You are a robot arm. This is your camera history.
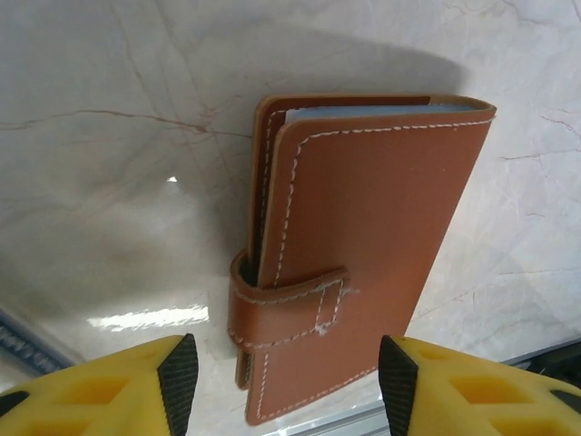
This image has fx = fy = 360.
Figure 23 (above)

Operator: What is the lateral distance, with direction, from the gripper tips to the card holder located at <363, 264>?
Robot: right: 2.1cm
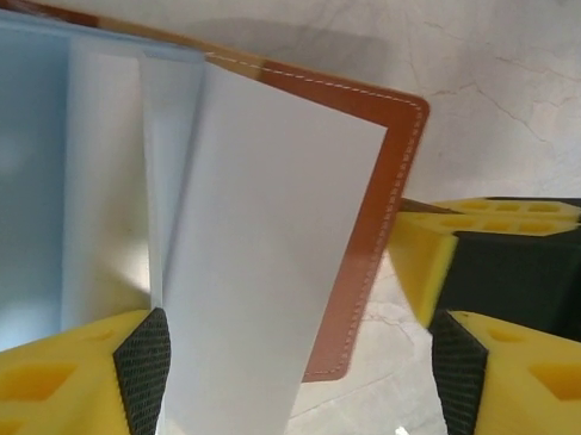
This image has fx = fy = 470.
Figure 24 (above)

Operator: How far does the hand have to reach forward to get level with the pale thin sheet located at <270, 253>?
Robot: 2.2cm
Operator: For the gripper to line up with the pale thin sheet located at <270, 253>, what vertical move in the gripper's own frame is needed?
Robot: up: 0.4cm
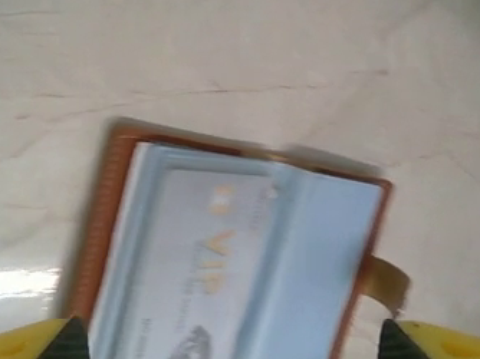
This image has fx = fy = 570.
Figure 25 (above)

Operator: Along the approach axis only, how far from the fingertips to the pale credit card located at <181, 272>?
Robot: 10.2cm
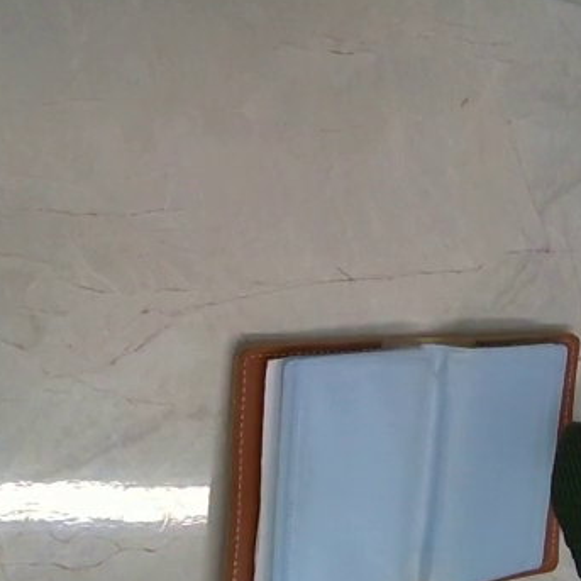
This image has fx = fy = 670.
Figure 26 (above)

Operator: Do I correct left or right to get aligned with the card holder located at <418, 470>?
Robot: right
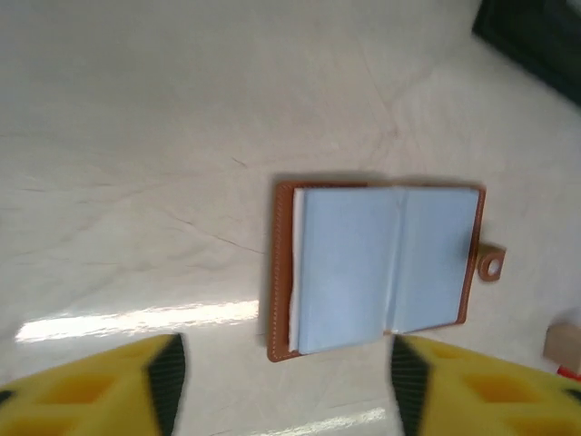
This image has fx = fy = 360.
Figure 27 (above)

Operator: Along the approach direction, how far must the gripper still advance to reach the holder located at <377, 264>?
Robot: 11.5cm
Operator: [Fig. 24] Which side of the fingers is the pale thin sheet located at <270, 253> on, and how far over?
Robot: left: 0.7cm
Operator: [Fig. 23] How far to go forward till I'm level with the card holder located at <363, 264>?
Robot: 1.7cm
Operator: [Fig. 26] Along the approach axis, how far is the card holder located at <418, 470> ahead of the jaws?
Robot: 11.0cm
